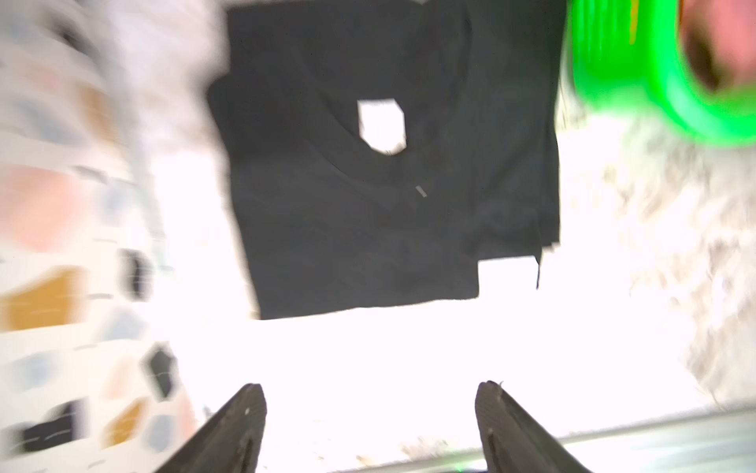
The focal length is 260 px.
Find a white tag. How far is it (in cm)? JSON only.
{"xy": [382, 115], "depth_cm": 22.0}
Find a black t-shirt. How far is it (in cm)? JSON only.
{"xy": [366, 229], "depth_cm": 23.9}
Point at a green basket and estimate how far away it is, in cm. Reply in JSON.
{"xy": [631, 71], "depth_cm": 16.1}
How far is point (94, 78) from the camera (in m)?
0.206
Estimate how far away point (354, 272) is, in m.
0.246
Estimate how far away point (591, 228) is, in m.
0.256
